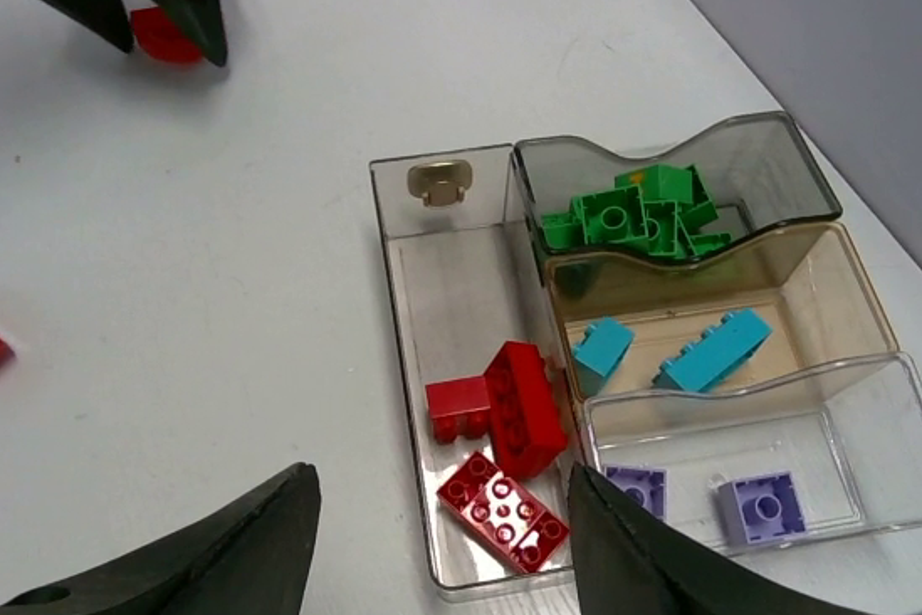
Find the distance between the gold latch and the camera.
A. 2.06 metres B. 0.37 metres C. 1.17 metres D. 0.66 metres

B

Is the gold latch's width bigger than 0.07 metres?
A. Yes B. No

B

